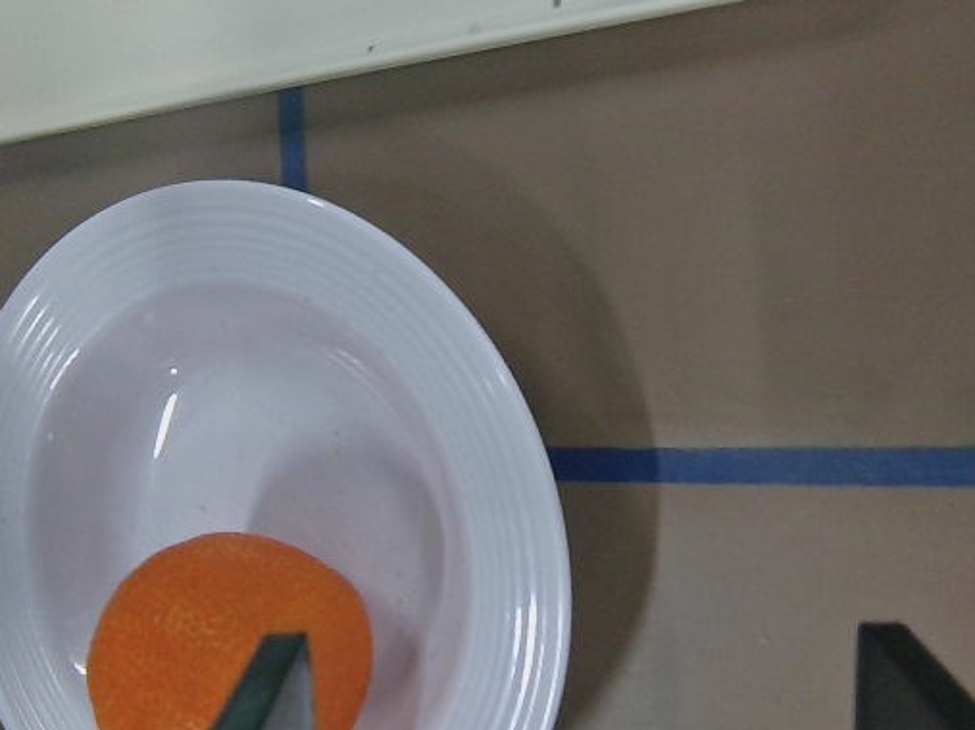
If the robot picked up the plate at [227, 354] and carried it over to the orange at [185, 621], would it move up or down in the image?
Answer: down
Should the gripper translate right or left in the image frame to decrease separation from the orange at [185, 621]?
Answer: left
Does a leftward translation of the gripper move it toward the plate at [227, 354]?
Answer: yes
